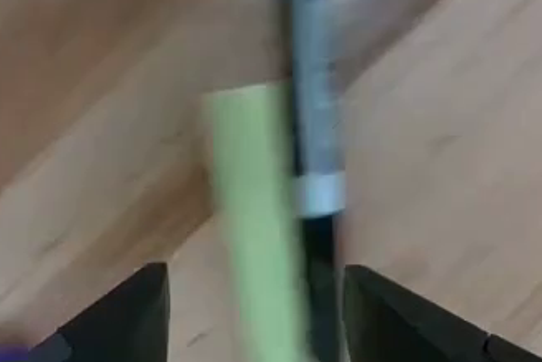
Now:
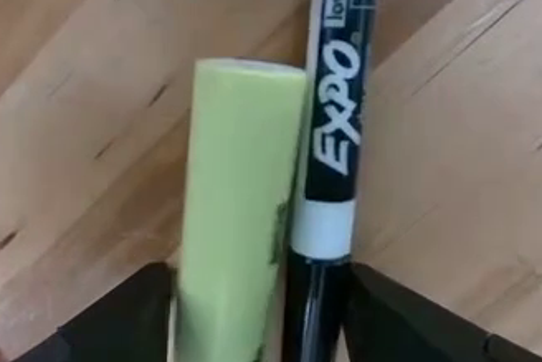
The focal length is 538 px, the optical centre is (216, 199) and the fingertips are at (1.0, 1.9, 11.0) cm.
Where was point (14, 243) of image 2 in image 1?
[58, 248]
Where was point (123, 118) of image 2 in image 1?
[146, 154]
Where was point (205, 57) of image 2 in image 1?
[211, 91]
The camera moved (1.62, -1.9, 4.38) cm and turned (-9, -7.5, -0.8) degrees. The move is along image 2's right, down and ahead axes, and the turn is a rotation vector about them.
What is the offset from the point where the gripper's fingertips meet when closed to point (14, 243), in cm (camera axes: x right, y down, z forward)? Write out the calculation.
Same point in image 1: (58, 248)
Lens distortion: small
Corrected for the turn = (58, 248) rotated by (9, 7.5, 0.8) degrees = (132, 161)
Shift in x = 132 - 14 = 118 px
Pixels from centre = 132 - 216 = -84 px
Depth = (focal length * move right - pixels from centre * move ahead) / shift = (538 * 1.62 - (-84) * 4.38) / 118 = (871.56 - (-367.92)) / 118 = 1239.48 / 118 = 10.5 cm
Right of the camera = (x - centre x) * depth / focal length = (14 - 216) * 10.5 / 538 = -3.9 cm
Down from the camera = (y - centre y) * depth / focal length = (243 - 199) * 10.5 / 538 = 0.9 cm
Offset = (right, down, depth) - fingertips = (-3.9, 0.9, 10.5) - (1.0, 1.9, 11.0) = (-4.9, -1.0, -0.5) cm
Between the fingers? maybe
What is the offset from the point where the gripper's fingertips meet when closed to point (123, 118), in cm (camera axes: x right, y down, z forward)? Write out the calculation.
Same point in image 1: (146, 154)
Lens distortion: small
Corrected for the turn = (146, 154) rotated by (9, 7.5, 0.8) degrees = (217, 67)
Shift in x = 217 - 123 = 94 px
Pixels from centre = 217 - 216 = 1 px
Depth = (focal length * move right - pixels from centre * move ahead) / shift = (538 * 1.62 - 1 * 4.38) / 94 = (871.56 - 4.38) / 94 = 867.18 / 94 = 9.2 cm
Right of the camera = (x - centre x) * depth / focal length = (123 - 216) * 9.2 / 538 = -1.6 cm
Down from the camera = (y - centre y) * depth / focal length = (118 - 199) * 9.2 / 538 = -1.4 cm
Offset = (right, down, depth) - fingertips = (-1.6, -1.4, 9.2) - (1.0, 1.9, 11.0) = (-2.6, -3.3, -1.8) cm
Between the fingers? no
